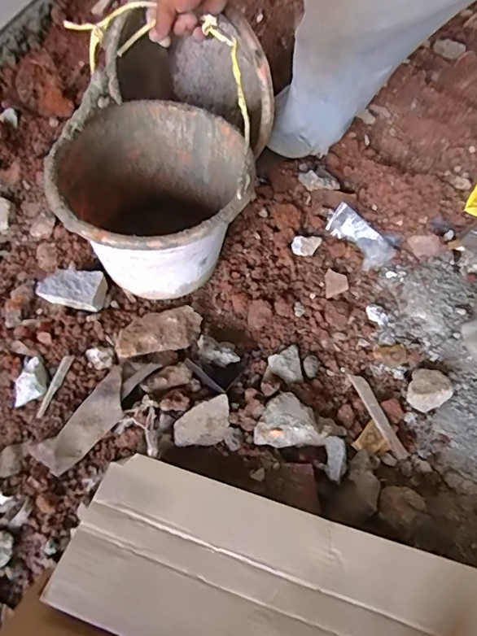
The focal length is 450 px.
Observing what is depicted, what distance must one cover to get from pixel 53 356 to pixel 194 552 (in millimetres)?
352

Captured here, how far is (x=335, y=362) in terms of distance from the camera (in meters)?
0.690

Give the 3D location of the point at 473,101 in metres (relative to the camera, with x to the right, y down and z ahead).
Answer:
(0.492, -0.455, 0.952)

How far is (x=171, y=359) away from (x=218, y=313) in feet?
0.378

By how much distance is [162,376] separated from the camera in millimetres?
635

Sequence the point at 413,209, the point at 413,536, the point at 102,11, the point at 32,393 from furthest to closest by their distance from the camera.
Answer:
the point at 102,11 → the point at 413,209 → the point at 32,393 → the point at 413,536

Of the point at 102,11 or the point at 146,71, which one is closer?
the point at 146,71

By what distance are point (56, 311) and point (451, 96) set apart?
0.913 m

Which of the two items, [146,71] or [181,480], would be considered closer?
[181,480]

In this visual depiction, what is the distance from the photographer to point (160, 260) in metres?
0.605

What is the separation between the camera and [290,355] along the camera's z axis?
0.674m

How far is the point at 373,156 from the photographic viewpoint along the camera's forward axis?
2.942 feet

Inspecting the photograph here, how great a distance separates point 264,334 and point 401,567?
35.5cm

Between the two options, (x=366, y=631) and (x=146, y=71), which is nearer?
(x=366, y=631)

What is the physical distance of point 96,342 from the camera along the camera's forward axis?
0.690 m

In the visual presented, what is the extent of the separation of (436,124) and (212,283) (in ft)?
1.905

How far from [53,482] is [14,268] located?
38.7cm

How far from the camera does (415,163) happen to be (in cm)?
89.3

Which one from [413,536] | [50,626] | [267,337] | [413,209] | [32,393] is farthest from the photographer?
[413,209]

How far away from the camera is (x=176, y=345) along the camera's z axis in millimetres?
670

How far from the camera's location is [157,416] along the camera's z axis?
1.939 feet

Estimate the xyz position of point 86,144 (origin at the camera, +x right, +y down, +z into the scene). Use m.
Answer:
(-0.218, -0.249, 0.652)

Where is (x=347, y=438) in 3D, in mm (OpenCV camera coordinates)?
(151, 166, 626)
